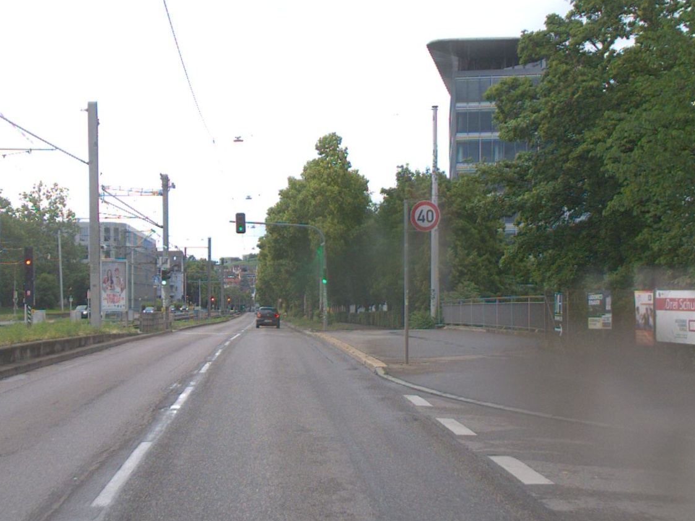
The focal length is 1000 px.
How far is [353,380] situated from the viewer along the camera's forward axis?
17985 millimetres

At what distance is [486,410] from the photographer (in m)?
14.1

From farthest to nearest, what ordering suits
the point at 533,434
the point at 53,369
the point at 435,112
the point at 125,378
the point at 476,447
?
1. the point at 435,112
2. the point at 53,369
3. the point at 125,378
4. the point at 533,434
5. the point at 476,447

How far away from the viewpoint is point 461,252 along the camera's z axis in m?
53.9

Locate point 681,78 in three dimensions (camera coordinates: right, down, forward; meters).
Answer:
(6.41, -3.33, 19.71)

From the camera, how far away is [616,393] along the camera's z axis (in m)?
15.9

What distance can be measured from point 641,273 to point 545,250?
3662 mm

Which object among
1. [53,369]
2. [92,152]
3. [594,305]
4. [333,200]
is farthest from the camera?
[333,200]

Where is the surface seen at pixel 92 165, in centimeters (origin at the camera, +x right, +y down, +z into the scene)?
(-832, -295, 3220)

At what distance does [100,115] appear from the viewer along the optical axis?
32.7 m

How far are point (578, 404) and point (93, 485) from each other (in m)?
8.34

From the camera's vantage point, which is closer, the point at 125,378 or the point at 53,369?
the point at 125,378

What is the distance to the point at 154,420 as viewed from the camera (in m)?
11.6

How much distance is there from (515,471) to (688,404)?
6.43m

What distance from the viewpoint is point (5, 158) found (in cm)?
3189

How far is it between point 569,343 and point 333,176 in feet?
120

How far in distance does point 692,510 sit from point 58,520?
4.55 m

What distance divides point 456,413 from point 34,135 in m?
22.8

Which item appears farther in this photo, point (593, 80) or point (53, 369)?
point (593, 80)

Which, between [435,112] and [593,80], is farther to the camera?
[435,112]

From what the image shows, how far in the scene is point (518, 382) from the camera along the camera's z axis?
56.2 ft

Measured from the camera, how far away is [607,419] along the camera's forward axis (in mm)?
12916

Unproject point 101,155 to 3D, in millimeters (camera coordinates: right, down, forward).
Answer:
(-8085, -3302, 32563)
